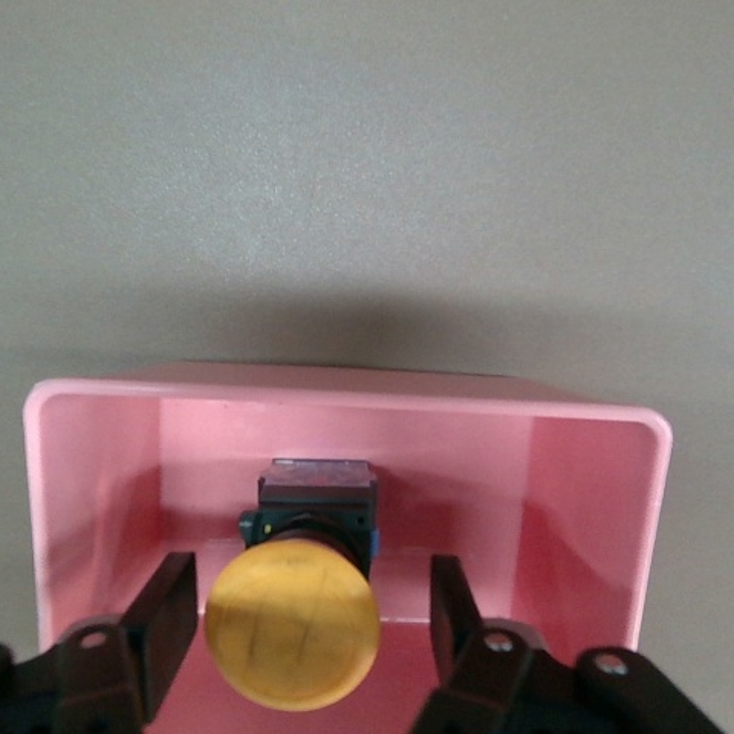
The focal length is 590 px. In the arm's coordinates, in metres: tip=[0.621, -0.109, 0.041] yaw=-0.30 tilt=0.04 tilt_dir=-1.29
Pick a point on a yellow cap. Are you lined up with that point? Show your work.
Yellow cap: at (292, 644)
Where the gripper would land: (316, 584)
Offset right in the image ≈ -0.004 m
Offset up in the image ≈ 0.006 m, after correcting for the viewing angle (in raw pixels, the point is below the landing spot)
Image right, in the arm's axes = (cos(yaw), sin(yaw)) = (cos(-0.30), sin(-0.30)) = (0.955, -0.296)
Image up, in the arm's axes = (-sin(yaw), cos(yaw)) = (0.296, 0.955)
Move = offset right × image right + offset up × image up = -0.004 × (0.955, -0.296) + 0.006 × (0.296, 0.955) = (-0.002, 0.007) m
Goal = tip + move = (0.621, -0.109) + (-0.002, 0.007) = (0.619, -0.102) m
Distance to move = √((-0.002)² + 0.007²) = 0.007 m
Lined up (within 0.02 m)? 0.007 < 0.02, so yes
